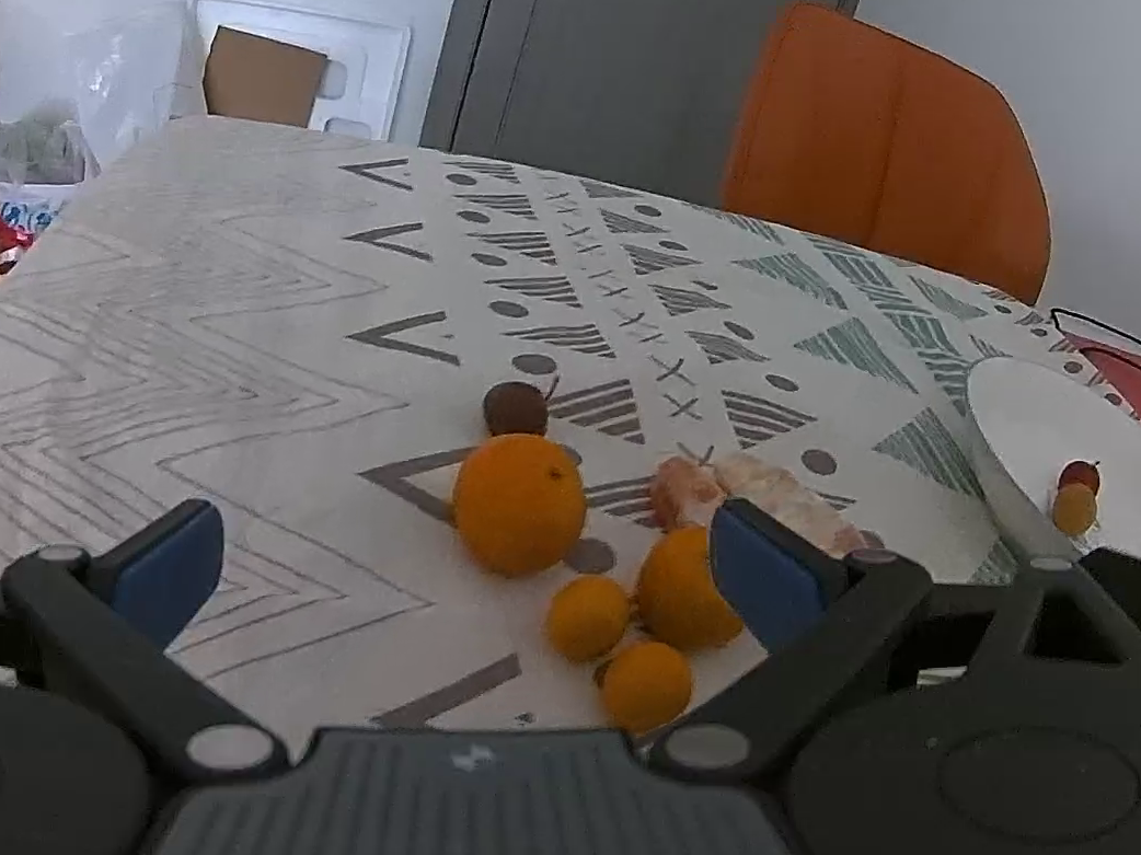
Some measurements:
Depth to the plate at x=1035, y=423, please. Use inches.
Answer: 14.9 inches
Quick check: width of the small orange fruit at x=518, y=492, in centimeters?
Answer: 3.9 centimeters
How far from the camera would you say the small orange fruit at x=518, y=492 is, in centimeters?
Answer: 23.3 centimeters
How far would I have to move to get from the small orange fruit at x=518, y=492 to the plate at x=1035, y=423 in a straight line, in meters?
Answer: 0.339 meters
